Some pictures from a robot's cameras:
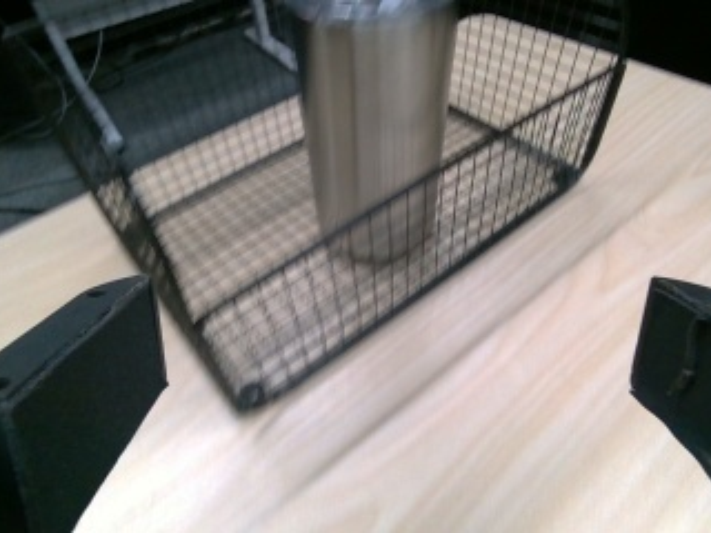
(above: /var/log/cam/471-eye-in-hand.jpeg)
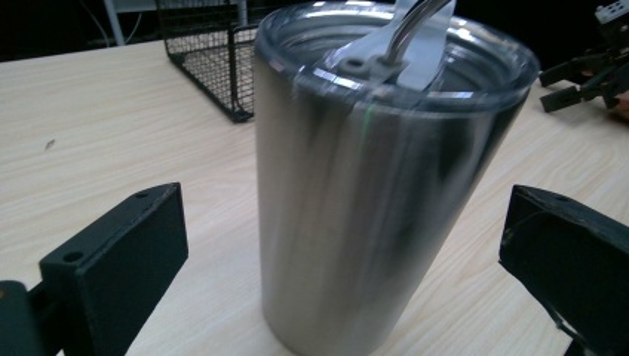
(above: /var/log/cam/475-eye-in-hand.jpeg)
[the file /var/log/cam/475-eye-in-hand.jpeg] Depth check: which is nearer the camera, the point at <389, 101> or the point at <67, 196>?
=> the point at <389, 101>
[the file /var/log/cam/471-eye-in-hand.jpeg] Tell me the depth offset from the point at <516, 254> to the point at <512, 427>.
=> -8.3 centimetres
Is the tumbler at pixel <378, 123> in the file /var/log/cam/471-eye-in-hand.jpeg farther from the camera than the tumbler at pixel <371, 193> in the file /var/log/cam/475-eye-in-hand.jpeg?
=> yes
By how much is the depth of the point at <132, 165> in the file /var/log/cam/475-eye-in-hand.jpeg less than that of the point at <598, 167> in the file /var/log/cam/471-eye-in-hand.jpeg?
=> 11.5 centimetres
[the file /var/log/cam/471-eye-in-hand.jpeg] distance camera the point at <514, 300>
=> 31.6 centimetres
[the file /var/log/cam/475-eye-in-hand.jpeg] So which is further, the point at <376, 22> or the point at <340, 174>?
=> the point at <376, 22>
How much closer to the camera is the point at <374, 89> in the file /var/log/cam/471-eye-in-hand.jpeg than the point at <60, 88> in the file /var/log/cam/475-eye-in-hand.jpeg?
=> 11.9 centimetres
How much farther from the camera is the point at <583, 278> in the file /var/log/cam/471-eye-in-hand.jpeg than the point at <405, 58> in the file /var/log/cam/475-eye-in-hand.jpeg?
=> 21.4 centimetres
